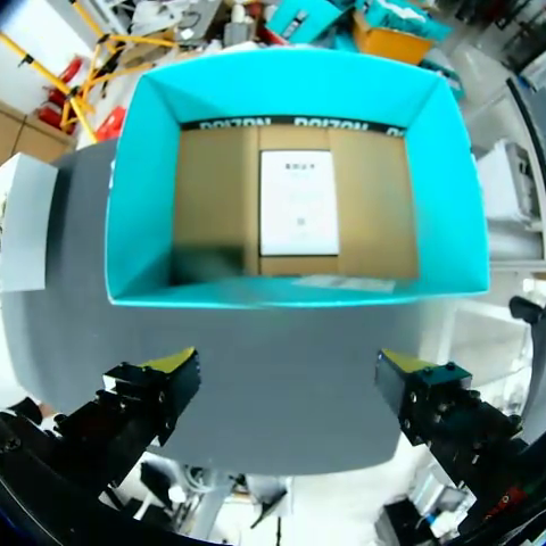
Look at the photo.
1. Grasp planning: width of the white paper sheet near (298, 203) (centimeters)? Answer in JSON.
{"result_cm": 11.5}
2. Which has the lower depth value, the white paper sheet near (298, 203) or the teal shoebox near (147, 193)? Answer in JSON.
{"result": "teal shoebox"}
